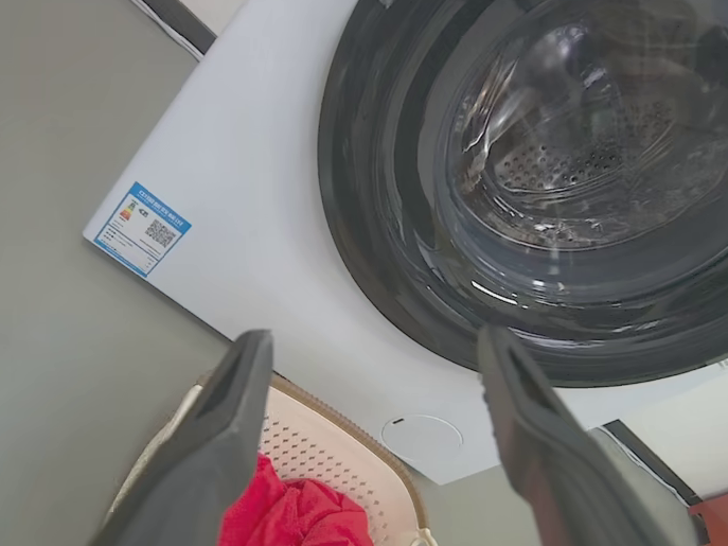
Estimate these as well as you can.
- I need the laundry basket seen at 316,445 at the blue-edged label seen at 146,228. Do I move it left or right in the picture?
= left
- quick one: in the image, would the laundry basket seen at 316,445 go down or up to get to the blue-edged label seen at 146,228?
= up
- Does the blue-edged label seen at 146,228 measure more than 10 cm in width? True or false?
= false
